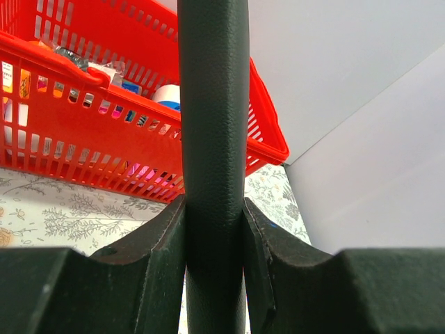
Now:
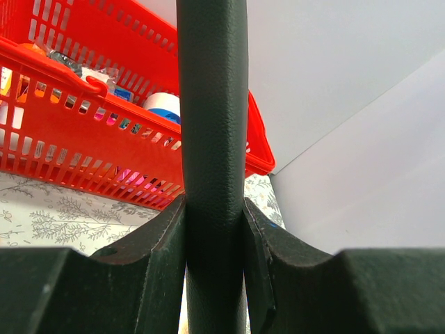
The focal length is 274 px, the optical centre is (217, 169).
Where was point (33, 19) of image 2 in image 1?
[37, 16]
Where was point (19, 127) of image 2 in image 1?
[25, 124]
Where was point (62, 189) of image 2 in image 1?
[73, 186]
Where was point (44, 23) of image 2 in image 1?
[49, 19]
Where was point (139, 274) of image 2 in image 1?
on the gripper
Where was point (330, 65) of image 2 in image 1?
[345, 47]
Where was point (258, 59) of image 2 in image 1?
[268, 45]
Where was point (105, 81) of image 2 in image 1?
[110, 74]
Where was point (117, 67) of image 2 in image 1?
[123, 60]
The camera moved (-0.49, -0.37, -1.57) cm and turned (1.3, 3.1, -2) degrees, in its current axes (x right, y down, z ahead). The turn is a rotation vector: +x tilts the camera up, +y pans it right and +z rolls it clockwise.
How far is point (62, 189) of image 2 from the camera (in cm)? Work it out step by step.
In image 1: (73, 186)
Lens distortion: small
Corrected for the turn = (73, 186) rotated by (-1.3, -3.1, 2) degrees = (53, 187)
Parallax in x = 53 - 62 = -9 px, too small to triangulate
Depth by eye: about 45.2 cm
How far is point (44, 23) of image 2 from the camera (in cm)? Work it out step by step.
In image 1: (49, 19)
Lens distortion: small
Corrected for the turn = (49, 19) rotated by (-1.3, -3.1, 2) degrees = (36, 16)
Parallax in x = 36 - 44 = -8 px, too small to triangulate
Depth by eye: about 49.1 cm
